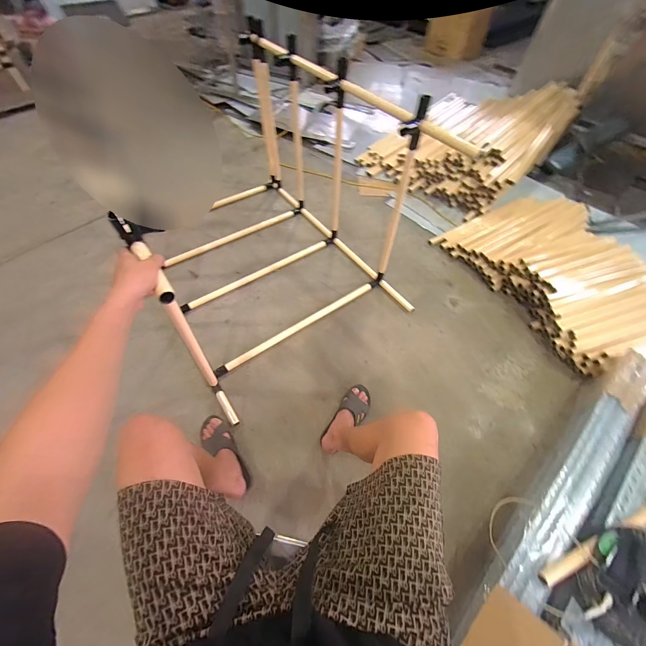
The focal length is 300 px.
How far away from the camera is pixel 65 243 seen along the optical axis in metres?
1.49

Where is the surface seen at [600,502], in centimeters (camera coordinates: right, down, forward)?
(77.1, 49.9, 82.7)

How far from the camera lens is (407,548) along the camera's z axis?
1.439 feet

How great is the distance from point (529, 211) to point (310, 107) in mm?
1624

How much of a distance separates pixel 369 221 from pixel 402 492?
1.68 meters

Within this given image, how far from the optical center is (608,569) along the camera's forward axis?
2.227 feet

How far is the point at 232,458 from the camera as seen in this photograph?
2.861 ft

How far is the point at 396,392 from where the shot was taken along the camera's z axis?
3.610 feet

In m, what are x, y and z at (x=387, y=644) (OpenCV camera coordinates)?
(0.082, 0.408, 0.375)

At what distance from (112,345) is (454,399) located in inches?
41.69

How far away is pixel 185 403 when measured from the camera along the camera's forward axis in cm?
104.9

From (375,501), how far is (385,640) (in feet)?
0.53

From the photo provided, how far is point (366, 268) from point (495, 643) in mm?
1204

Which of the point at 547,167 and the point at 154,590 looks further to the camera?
the point at 547,167

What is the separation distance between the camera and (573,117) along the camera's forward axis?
5.948 feet

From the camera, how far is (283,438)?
3.215ft

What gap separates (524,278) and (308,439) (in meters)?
1.09

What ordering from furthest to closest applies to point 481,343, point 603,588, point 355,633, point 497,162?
1. point 497,162
2. point 481,343
3. point 603,588
4. point 355,633

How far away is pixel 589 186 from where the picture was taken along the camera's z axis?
5.806 ft

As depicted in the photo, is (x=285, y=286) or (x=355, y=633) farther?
(x=285, y=286)

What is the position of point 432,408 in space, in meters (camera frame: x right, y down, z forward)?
(0.395, 0.310, 1.078)

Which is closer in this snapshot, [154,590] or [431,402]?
[154,590]

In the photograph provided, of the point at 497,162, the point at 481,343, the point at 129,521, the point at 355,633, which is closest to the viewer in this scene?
the point at 355,633
